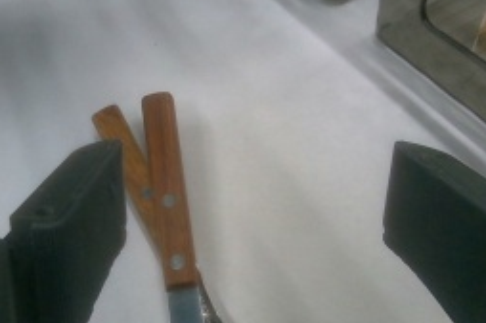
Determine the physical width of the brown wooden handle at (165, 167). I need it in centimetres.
1.4 centimetres
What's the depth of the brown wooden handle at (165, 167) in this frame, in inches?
7.5 inches
